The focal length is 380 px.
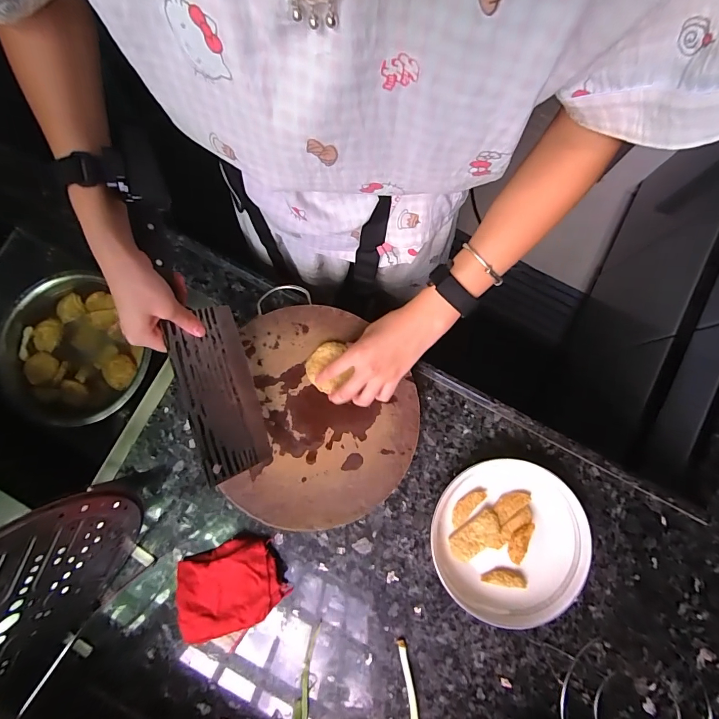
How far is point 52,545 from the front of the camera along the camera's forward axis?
36.0 cm

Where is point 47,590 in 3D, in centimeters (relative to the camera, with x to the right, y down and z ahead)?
(-31.9, 23.6, 38.8)

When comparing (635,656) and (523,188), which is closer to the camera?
(523,188)

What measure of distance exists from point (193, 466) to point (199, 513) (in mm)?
64

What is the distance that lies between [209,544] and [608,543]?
541 millimetres

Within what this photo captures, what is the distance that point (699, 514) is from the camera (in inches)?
20.34

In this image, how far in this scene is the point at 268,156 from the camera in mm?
276

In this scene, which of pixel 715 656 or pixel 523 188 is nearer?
pixel 523 188

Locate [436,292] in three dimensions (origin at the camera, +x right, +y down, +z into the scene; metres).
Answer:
(0.081, -0.070, 0.400)

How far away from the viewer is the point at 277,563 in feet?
1.66

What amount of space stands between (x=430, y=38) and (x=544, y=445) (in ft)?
1.64

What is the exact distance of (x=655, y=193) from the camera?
131.7 centimetres

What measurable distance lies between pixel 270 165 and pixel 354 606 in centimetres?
52.1

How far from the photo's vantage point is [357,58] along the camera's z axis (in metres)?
0.20

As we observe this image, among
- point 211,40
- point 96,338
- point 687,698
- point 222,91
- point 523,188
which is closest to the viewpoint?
point 211,40

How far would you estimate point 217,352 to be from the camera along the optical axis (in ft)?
1.44

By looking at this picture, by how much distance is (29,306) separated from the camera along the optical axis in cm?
67.9

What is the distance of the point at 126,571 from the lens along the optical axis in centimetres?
50.1

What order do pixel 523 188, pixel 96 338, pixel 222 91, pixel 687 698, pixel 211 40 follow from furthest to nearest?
1. pixel 96 338
2. pixel 687 698
3. pixel 523 188
4. pixel 222 91
5. pixel 211 40

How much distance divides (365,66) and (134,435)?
52.2 centimetres

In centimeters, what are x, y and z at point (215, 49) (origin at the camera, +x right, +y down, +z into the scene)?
(-7.9, -17.1, 20.9)

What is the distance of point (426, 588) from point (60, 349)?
0.73m

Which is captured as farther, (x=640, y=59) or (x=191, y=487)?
(x=191, y=487)
